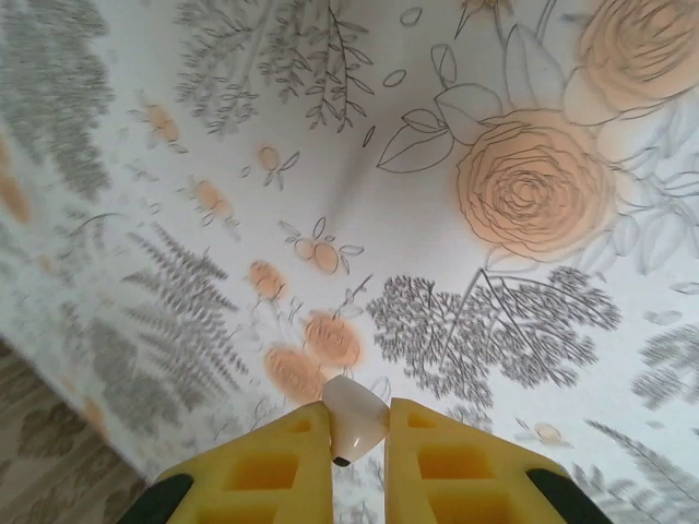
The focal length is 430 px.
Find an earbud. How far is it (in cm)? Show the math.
Pixel: (357, 412)
Edges: (351, 380), (363, 454)
Span in pixels = √((363 − 351)² + (454 − 380)²) = 75 px
Real span ≈ 1.5 cm
Distance = focal length × real span / span in pixels = 430 × 1.5 / 75 = 8.6 cm
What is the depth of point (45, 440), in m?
0.51
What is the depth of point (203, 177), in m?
0.18
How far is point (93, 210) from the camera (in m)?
0.24
